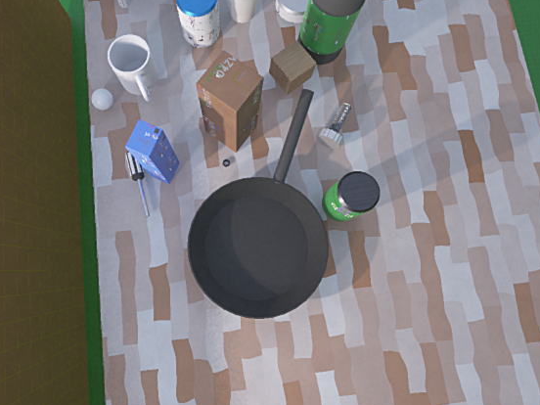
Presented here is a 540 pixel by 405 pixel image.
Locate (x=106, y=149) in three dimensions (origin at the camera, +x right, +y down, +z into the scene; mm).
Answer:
(-314, -102, 755)

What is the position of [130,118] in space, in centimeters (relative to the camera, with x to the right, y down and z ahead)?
(-27.0, -16.2, 76.9)

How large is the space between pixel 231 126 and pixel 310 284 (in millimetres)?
296

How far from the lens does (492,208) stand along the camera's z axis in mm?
798

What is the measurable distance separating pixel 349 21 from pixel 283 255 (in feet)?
1.34

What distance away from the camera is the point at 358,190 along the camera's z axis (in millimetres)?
656

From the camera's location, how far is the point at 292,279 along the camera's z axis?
2.436ft

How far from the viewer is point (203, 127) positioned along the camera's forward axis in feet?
2.55

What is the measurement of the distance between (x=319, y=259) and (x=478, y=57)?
50.7cm

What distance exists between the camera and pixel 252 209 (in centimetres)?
75.6

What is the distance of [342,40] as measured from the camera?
0.75 m

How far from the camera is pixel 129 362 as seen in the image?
0.70 meters

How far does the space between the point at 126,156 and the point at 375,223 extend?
1.547 feet

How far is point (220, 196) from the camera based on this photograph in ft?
2.39

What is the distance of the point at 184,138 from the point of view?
2.531 feet

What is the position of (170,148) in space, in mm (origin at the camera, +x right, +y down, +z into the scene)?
(-163, -89, 659)
